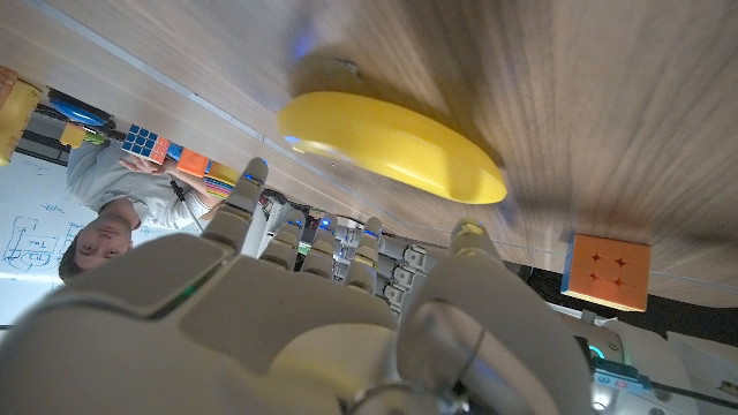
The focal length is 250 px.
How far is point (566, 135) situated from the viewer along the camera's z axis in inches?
4.81

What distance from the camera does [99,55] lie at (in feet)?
0.630

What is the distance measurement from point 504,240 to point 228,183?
0.624m

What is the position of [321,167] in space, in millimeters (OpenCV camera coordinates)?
(-52, -51, 307)

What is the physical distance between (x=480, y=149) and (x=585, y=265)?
0.191 m

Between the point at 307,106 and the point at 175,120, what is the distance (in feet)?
0.817

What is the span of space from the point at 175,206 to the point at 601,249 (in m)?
1.380

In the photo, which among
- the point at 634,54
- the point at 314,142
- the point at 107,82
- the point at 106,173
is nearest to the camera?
the point at 634,54

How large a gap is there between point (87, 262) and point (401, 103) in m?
1.362

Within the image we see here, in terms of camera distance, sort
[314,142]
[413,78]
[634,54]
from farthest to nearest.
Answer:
[314,142] → [413,78] → [634,54]

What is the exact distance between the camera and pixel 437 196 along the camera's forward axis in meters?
0.277

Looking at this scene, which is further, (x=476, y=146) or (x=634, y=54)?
(x=476, y=146)

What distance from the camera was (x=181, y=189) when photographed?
1.141 meters

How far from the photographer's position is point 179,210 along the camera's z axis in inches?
44.70

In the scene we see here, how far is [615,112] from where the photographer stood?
0.101m

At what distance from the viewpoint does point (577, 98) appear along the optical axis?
10.0 centimetres

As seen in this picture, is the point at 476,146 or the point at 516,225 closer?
the point at 476,146

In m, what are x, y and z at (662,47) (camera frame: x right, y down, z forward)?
(0.087, -0.045, 0.074)

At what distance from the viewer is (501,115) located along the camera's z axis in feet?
0.402

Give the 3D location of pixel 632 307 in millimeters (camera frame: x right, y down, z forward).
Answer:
(232, 75, 221)

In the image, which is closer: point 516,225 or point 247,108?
point 247,108

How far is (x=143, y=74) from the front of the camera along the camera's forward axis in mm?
201

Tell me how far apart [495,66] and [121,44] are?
0.226 meters
